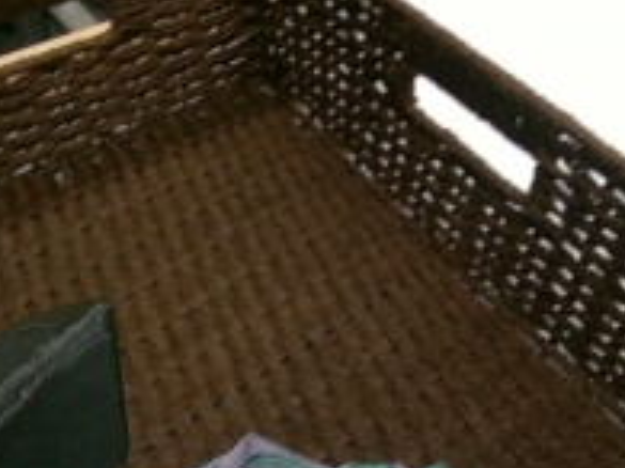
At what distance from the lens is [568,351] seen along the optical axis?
0.307 m

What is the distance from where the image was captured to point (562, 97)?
464mm

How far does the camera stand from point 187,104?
0.447 meters

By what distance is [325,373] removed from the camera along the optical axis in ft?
1.037

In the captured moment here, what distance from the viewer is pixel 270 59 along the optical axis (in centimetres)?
44.6

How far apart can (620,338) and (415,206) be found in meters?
0.130

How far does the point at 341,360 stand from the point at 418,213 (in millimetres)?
92

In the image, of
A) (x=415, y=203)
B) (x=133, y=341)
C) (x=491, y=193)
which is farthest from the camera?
(x=415, y=203)

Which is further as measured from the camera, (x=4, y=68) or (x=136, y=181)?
(x=136, y=181)

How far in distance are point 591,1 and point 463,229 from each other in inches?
12.45

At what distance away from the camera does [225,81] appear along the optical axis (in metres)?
0.452

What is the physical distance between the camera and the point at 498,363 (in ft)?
1.027

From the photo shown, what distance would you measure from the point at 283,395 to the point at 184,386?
45 millimetres

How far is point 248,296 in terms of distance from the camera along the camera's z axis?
348 millimetres

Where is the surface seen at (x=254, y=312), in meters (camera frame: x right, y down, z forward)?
(-0.027, 0.038, 0.341)

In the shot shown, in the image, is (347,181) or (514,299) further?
(347,181)

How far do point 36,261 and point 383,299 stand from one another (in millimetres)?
176

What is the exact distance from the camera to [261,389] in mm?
312

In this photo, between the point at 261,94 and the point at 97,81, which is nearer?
the point at 97,81

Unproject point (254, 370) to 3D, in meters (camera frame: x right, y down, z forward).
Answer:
(-0.025, 0.062, 0.319)

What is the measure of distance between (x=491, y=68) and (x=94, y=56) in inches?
8.74

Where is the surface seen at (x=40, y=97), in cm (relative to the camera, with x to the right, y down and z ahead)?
(-14.1, -7.1, 39.2)

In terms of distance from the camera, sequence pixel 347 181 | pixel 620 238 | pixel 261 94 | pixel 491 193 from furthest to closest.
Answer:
1. pixel 261 94
2. pixel 347 181
3. pixel 491 193
4. pixel 620 238
